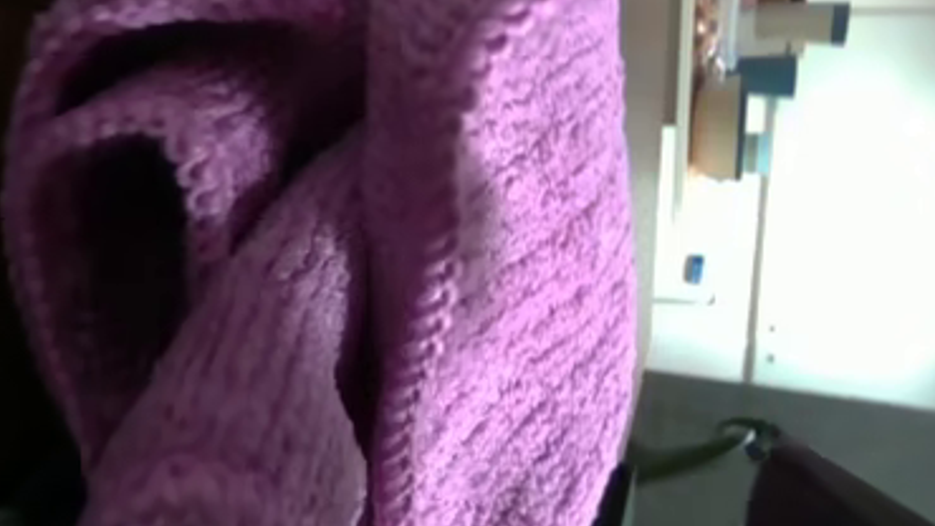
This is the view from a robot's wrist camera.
Getting the TCP in line with the purple cloth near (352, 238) takes 0.4 centimeters to the left and 3.4 centimeters up.
Along the camera's viewing axis, the purple cloth is 7.6 centimeters out.
